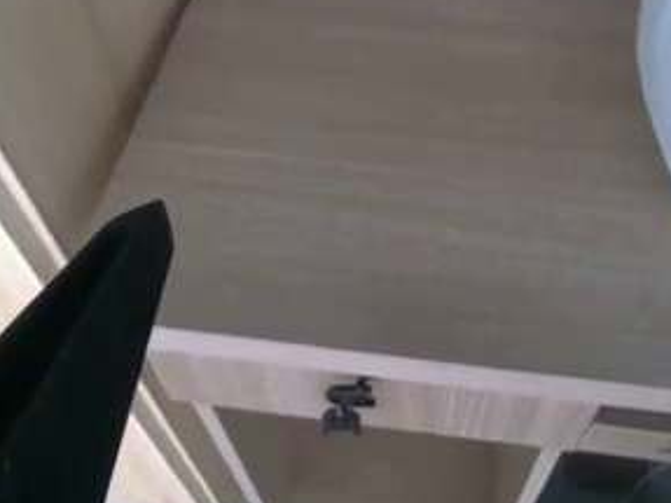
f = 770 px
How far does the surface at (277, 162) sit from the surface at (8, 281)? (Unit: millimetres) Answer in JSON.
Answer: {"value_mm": 187}
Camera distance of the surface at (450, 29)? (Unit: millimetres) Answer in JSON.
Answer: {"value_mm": 562}
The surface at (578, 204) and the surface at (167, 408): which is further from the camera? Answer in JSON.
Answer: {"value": "surface at (167, 408)"}
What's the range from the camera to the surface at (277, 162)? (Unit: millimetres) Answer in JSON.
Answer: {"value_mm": 495}
